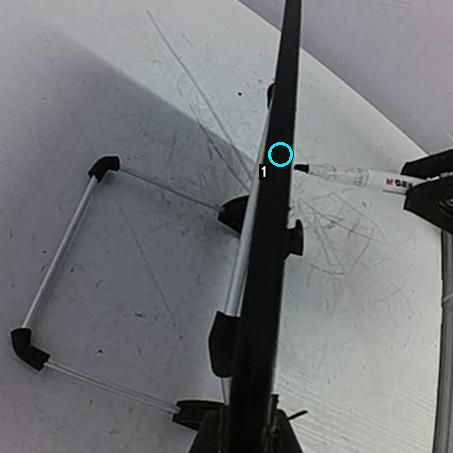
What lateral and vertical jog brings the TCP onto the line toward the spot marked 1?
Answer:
Right 0.2 inches, up 2.2 inches.
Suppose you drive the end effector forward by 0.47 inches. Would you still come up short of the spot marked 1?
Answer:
Yep.
